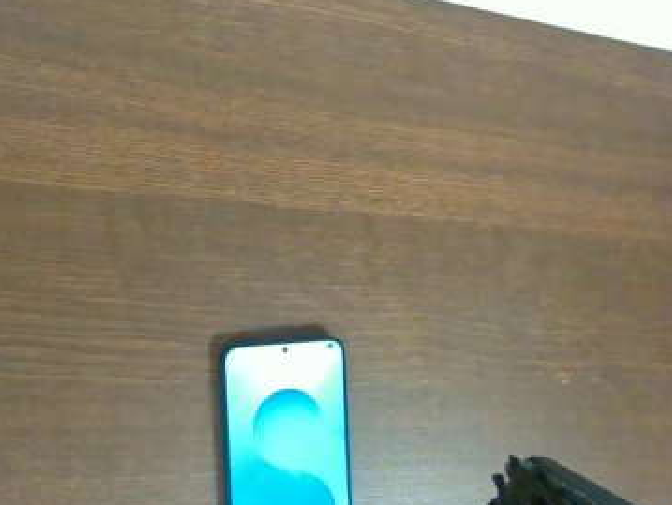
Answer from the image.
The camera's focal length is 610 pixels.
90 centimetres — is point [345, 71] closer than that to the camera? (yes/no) Yes
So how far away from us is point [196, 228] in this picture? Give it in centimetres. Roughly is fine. 34
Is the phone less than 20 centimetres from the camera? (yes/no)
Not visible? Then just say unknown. No
